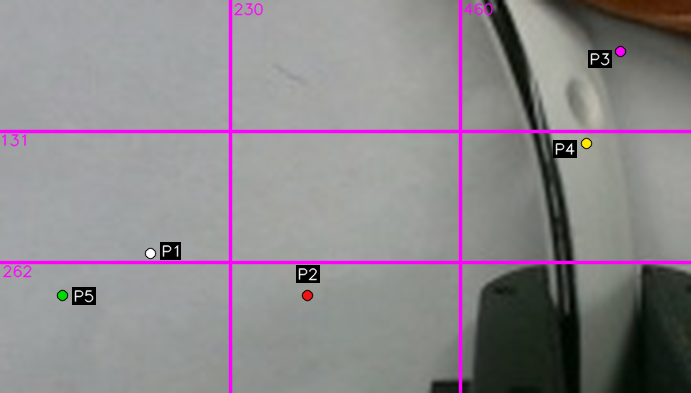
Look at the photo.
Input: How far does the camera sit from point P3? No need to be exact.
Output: approx. 108 millimetres
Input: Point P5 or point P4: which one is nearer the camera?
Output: point P4
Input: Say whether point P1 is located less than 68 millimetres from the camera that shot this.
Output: no
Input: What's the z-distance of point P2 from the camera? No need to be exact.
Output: approx. 109 millimetres
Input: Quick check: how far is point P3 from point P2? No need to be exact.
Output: approx. 52 millimetres
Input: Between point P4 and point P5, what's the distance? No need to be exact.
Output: approx. 67 millimetres
